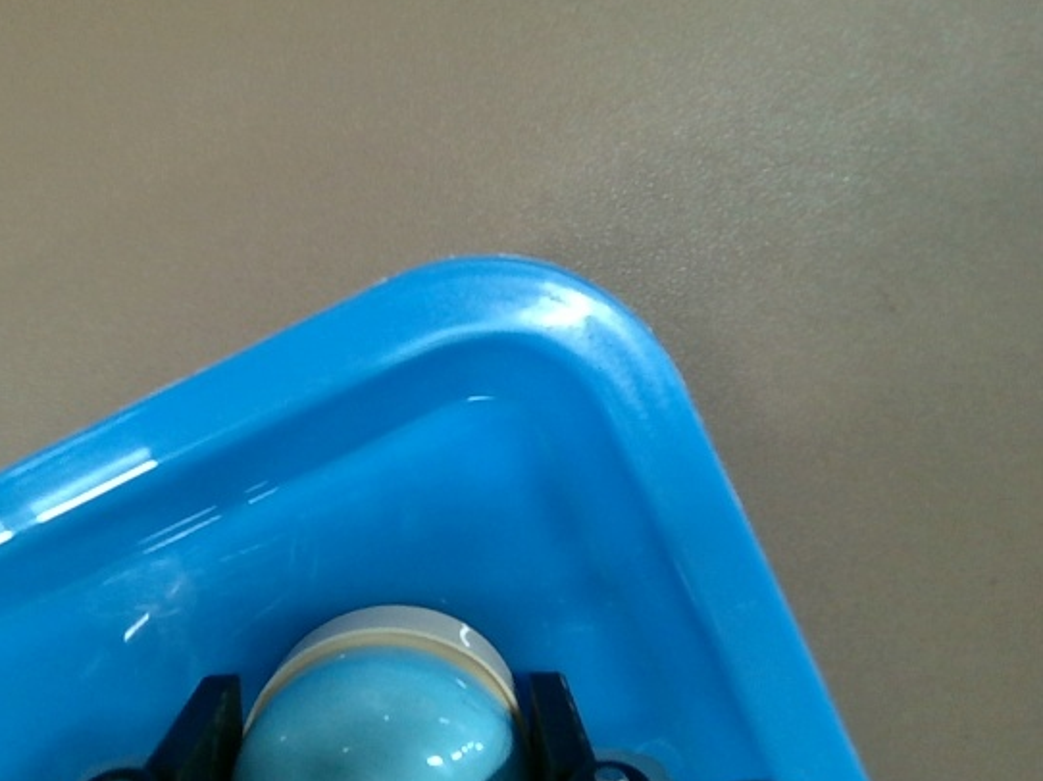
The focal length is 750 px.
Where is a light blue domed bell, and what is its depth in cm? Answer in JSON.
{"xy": [380, 710], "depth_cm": 12.7}
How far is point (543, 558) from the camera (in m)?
0.16
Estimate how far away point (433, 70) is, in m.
0.16
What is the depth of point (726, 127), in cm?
15.4
